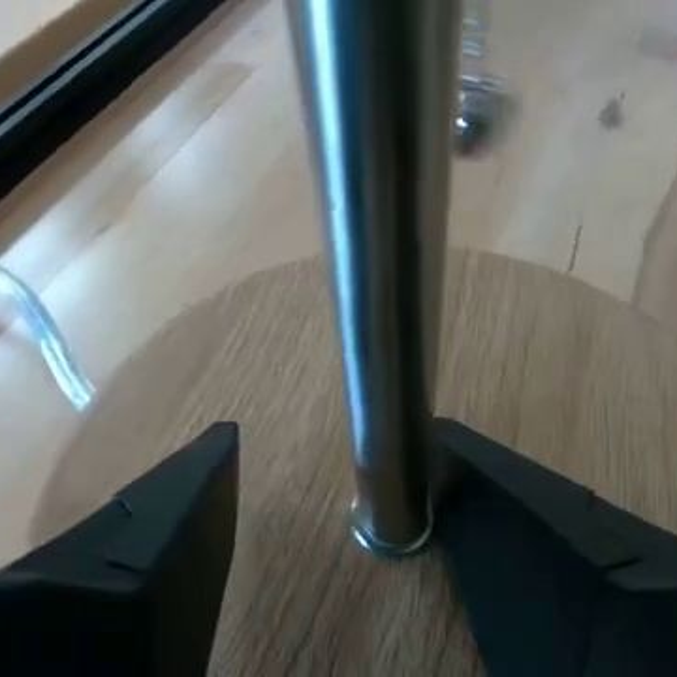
Is the gap between the fingertips and the metal pole at (367,264) smaller than 5.1 inches?
Yep
